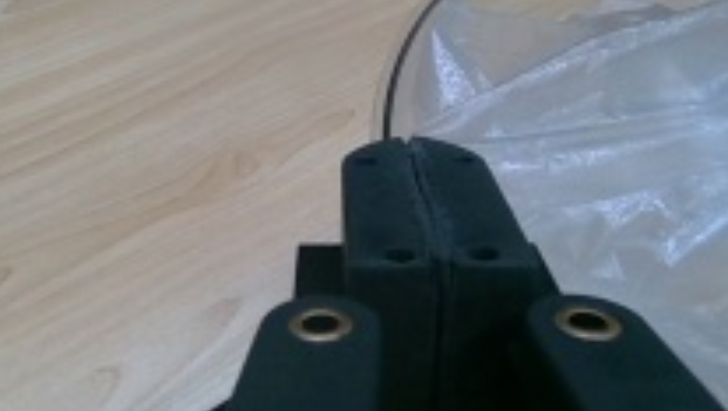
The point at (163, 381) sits 10.7 in from the camera.
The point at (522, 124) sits 5.8 in from the camera.
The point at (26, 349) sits 10.9 in from the camera.
